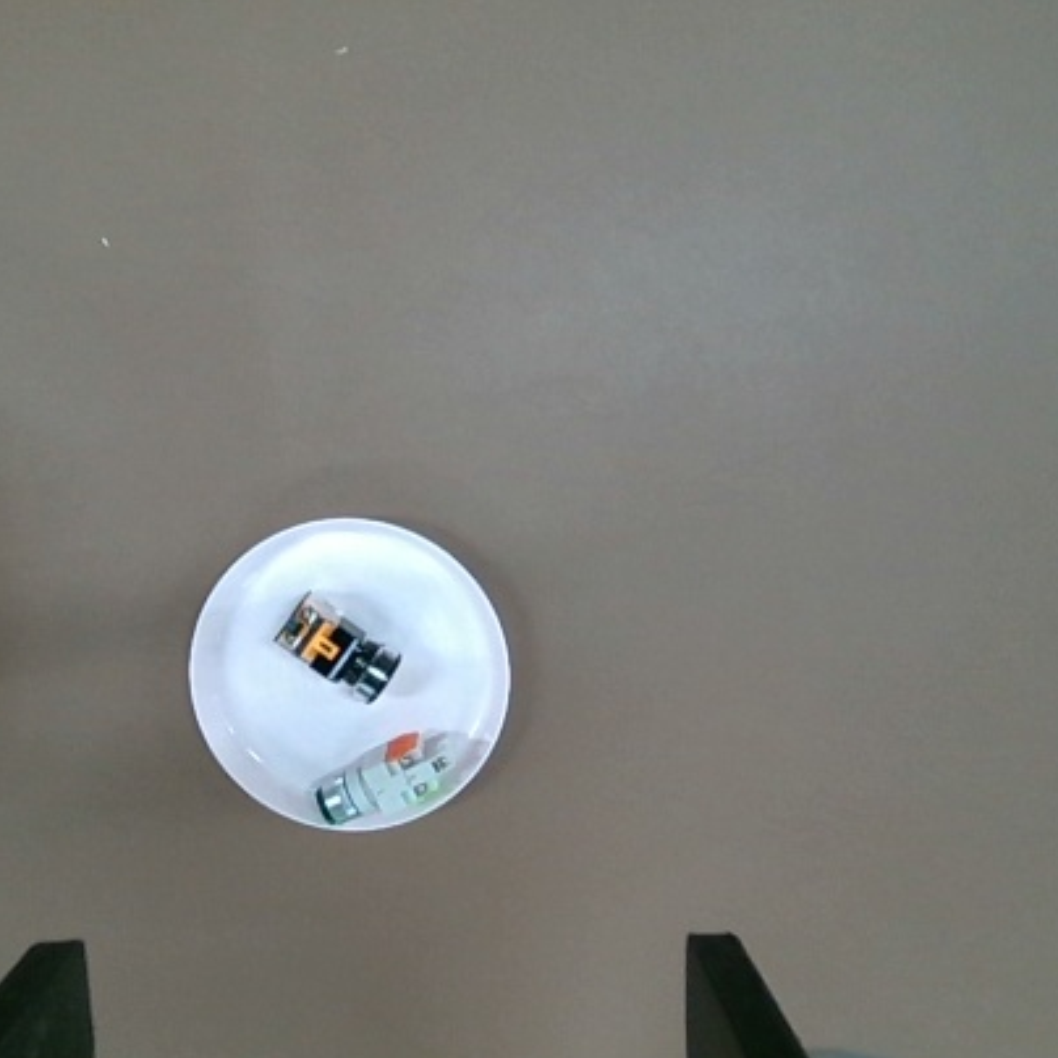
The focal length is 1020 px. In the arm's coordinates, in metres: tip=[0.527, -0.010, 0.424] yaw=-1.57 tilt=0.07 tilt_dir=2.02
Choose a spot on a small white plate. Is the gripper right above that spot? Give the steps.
Small white plate: at (252, 745)
Spot straight below the gripper: (474, 585)
Gap right in the image ~ -0.132 m
Gap up in the image ~ -0.095 m
Image right, in the arm's axes = (cos(yaw), sin(yaw)) = (cos(-1.57), sin(-1.57)) = (0.001, -1.000)
Image up, in the arm's axes = (-sin(yaw), cos(yaw)) = (1.000, 0.001)
Move = gap right * image right + gap up * image up = -0.132 * (0.001, -1.000) + (-0.095) * (1.000, 0.001) = (-0.095, 0.132) m
Target = tip + move = (0.527, -0.010) + (-0.095, 0.132) = (0.432, 0.122) m
Length of the move = sqrt((-0.095)**2 + 0.132**2) = 0.163 m
Lined up (within 0.02 m)? 0.163 >= 0.02, so no
